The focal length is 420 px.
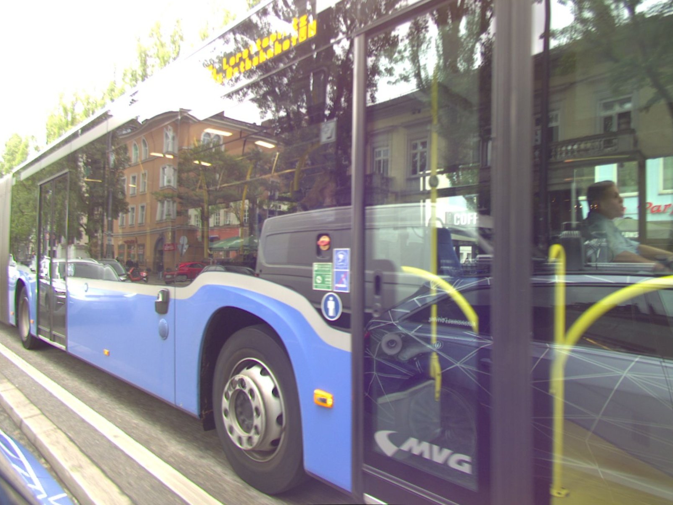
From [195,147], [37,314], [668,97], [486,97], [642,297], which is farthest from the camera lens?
[37,314]

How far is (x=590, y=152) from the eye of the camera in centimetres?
334

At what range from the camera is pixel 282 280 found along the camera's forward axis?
550 cm

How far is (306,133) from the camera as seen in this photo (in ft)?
6.90

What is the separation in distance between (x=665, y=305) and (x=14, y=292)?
8.25 m

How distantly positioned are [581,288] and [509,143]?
1.87 m

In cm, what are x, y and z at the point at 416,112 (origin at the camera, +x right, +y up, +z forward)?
(30, 50, 154)

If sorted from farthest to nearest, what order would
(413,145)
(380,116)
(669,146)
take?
(380,116) → (413,145) → (669,146)

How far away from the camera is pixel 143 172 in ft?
22.3

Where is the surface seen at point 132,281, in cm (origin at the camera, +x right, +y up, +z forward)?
(-165, -23, 349)

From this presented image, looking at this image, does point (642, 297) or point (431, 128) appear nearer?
point (431, 128)

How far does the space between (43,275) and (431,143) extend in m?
5.85

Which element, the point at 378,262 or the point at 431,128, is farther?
the point at 378,262

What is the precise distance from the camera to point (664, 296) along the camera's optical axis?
1.75m

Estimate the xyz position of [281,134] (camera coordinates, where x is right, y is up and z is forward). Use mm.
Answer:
(-271, 571, 2094)

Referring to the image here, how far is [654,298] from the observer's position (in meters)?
1.83

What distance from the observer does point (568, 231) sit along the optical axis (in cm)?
282

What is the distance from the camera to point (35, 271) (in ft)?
19.3

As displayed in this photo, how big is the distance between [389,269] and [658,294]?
1.29 metres

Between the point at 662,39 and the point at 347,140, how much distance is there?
130 cm

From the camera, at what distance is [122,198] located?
28.3 ft

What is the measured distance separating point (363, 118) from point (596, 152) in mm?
2493

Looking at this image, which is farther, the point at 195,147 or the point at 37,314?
the point at 37,314
